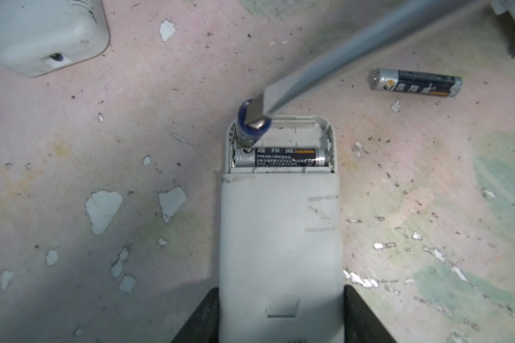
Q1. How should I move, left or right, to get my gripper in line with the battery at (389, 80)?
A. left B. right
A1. B. right

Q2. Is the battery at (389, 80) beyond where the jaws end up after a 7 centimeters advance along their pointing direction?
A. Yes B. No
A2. B. No

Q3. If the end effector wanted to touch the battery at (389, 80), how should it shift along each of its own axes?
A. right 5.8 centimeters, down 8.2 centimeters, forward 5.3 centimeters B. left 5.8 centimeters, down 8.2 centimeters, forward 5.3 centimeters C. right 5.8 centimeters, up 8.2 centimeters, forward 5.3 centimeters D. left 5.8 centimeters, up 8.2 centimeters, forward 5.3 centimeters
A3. C. right 5.8 centimeters, up 8.2 centimeters, forward 5.3 centimeters

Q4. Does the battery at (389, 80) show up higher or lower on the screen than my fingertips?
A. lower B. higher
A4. B. higher

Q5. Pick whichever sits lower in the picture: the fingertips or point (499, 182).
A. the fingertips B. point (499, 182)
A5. A. the fingertips

